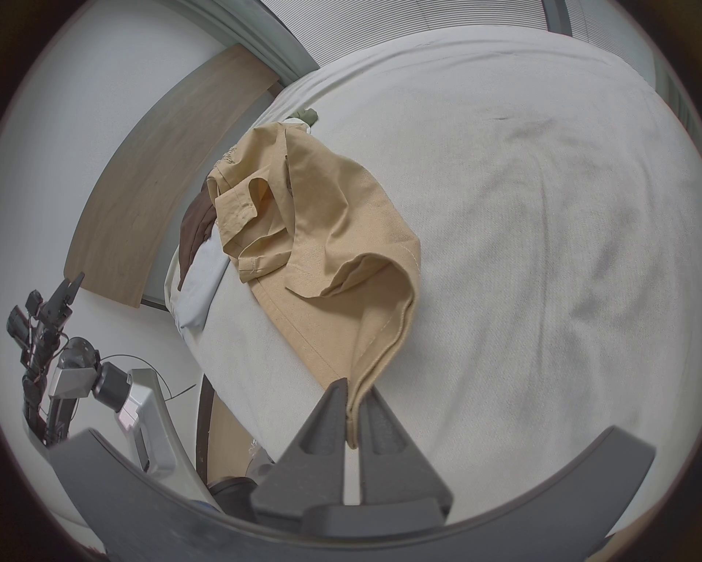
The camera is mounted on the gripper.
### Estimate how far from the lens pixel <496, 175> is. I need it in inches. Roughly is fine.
~5 inches

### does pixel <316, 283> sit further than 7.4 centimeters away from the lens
Yes

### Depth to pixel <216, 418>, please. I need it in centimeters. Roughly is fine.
~86 centimeters

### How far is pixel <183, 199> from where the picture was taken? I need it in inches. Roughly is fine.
~25 inches

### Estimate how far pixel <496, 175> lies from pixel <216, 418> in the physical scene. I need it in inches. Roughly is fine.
~61 inches

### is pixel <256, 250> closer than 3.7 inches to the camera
No

